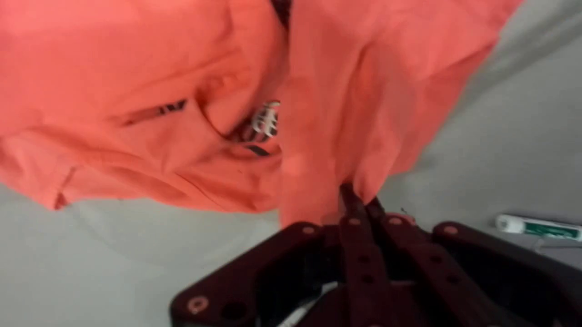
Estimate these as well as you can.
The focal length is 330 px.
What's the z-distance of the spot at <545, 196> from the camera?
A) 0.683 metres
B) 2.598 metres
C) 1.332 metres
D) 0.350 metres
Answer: D)
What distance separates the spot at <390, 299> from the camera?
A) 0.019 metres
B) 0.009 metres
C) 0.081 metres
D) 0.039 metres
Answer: C)
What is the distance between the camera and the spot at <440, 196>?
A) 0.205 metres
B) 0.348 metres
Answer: B)
